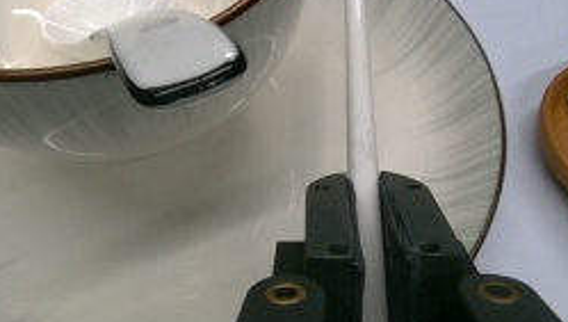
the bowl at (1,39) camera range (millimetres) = 148
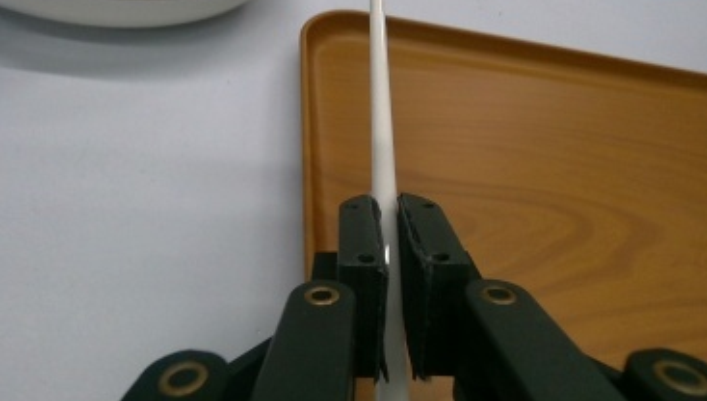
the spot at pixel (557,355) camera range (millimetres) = 57
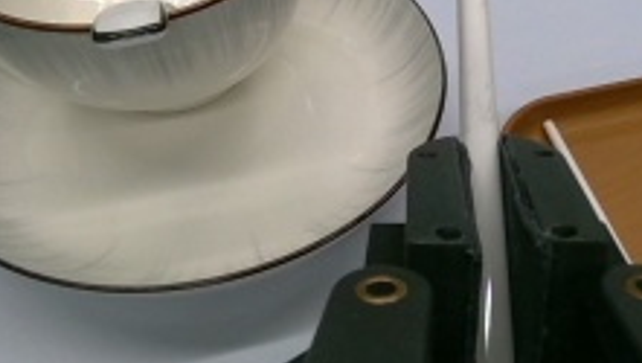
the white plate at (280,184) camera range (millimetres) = 229
